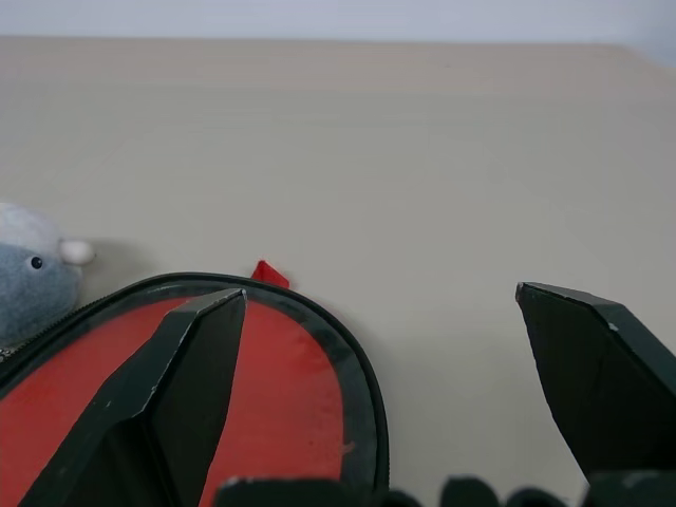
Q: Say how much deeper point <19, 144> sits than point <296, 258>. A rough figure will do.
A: 5in more distance.
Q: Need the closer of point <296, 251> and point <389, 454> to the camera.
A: It looks like point <389, 454> is nearer.
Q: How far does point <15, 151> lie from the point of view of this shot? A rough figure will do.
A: It's about 14in away.
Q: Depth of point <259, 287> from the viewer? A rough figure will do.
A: The camera is 8in from point <259, 287>.
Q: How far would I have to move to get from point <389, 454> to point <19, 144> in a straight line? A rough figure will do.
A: About 16in apart.
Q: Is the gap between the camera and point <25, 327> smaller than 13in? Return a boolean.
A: true
